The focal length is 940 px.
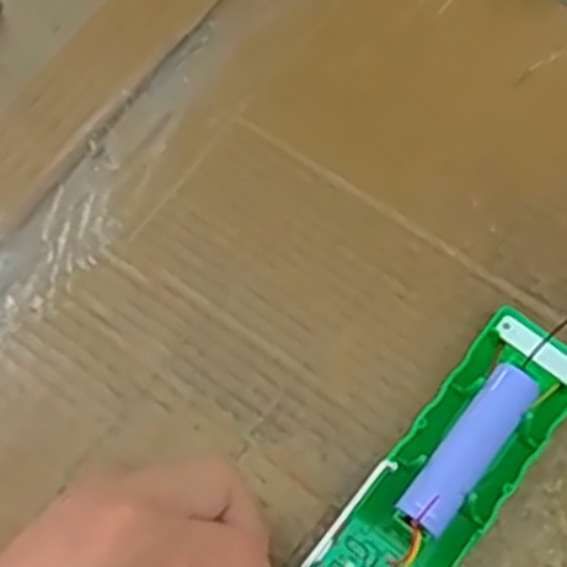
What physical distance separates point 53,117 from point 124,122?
3.0 centimetres

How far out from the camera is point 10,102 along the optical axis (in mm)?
402

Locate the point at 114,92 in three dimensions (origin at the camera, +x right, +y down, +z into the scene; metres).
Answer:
(-0.072, -0.082, 0.402)

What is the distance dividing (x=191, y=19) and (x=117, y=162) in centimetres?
7.5

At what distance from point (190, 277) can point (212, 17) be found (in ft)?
0.399

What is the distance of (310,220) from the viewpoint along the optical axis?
1.249ft

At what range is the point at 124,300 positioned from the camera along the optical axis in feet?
1.236

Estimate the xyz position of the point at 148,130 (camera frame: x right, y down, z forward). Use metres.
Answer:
(-0.058, -0.065, 0.399)

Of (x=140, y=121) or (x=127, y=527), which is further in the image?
(x=140, y=121)

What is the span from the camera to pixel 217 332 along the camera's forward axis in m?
0.370

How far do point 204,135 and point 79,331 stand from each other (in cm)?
9.8

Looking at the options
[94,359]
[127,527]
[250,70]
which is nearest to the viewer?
[127,527]

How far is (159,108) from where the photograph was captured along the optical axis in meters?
0.402

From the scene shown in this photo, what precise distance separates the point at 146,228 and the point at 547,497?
0.188 m

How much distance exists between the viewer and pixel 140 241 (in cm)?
38.6

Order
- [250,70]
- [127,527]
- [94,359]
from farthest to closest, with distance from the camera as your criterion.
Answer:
[250,70] > [94,359] > [127,527]

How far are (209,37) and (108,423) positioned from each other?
174 mm

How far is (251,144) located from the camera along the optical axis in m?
0.397

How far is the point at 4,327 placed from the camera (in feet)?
1.221

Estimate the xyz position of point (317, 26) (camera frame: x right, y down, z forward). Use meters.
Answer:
(0.015, -0.115, 0.414)

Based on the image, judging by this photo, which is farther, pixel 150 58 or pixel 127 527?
pixel 150 58

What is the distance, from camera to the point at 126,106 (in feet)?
1.317
